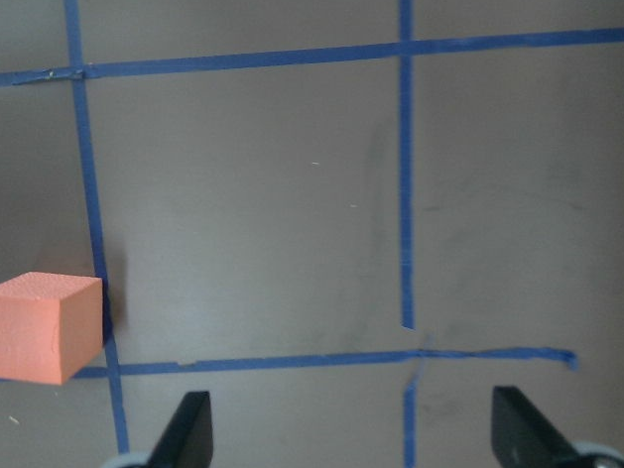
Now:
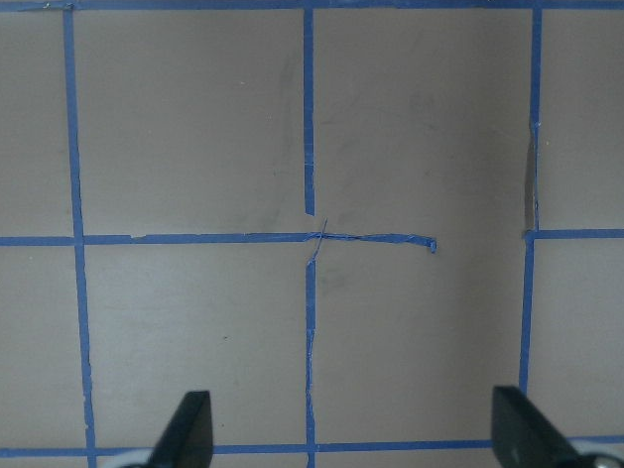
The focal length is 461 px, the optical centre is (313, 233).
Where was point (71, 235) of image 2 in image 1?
[104, 365]
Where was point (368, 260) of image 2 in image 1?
[486, 382]
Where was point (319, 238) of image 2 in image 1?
[421, 357]
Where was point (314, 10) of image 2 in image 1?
[414, 57]
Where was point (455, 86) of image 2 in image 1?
[608, 152]
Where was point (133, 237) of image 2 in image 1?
[180, 364]
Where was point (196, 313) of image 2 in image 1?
[265, 453]
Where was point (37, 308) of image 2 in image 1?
[67, 451]
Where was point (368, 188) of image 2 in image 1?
[486, 292]
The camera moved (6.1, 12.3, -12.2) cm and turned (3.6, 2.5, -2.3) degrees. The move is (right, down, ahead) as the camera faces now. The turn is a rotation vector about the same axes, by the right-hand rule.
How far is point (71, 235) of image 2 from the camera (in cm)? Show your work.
Match in image 1: (104, 365)
Lens distortion: small
With the camera's turn undone = (104, 365) rotated by (-3.6, -2.5, 2.3) degrees = (69, 391)
Shift in y = 391 − 235 = 156 px
Pixels from centre = 391 − 233 = 158 px
Depth = (focal length × move down − pixels from centre × move ahead) / shift = (461 × 12.3 − 158 × (-12.2)) / 156 = (5670.3 − (-1927.6)) / 156 = 7597.9 / 156 = 48.7 cm
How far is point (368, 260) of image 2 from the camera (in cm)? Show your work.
Match in image 1: (486, 382)
Lens distortion: small
With the camera's turn undone = (486, 382) rotated by (-3.6, -2.5, 2.3) degrees = (460, 419)
Shift in y = 419 − 260 = 159 px
Pixels from centre = 419 − 233 = 186 px
Depth = (focal length × move down − pixels from centre × move ahead) / shift = (461 × 12.3 − 186 × (-12.2)) / 159 = (5670.3 − (-2269.2)) / 159 = 7939.5 / 159 = 49.9 cm
